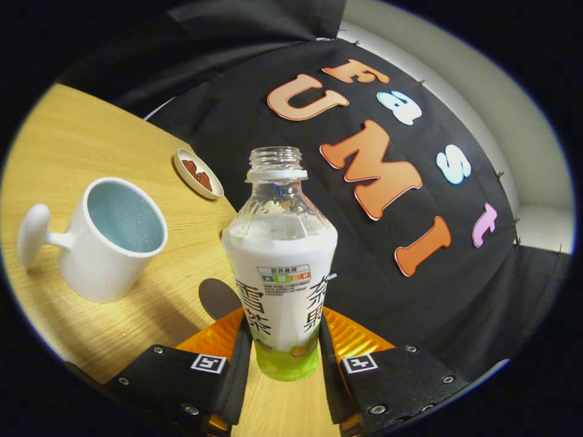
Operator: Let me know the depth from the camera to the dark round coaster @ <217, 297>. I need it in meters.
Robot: 0.267
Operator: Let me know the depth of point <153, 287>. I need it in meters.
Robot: 0.186
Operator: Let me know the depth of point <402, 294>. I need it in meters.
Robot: 0.630
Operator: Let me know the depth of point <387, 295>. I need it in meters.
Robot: 0.633
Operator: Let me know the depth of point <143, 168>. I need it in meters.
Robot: 0.324
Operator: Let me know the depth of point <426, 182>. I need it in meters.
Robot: 0.642
